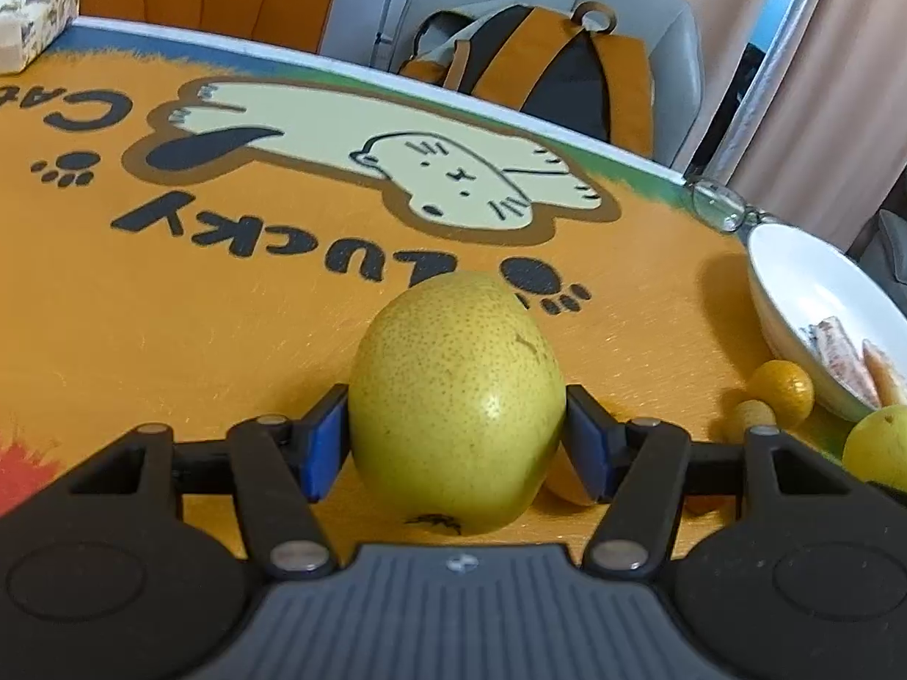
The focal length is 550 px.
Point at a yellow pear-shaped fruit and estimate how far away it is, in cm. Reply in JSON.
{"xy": [455, 404], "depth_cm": 11.5}
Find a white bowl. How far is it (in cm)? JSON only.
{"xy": [801, 282], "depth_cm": 37.9}
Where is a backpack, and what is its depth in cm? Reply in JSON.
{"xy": [532, 59], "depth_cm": 69.3}
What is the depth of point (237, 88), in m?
0.379
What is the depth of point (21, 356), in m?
0.164
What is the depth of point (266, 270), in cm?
24.7
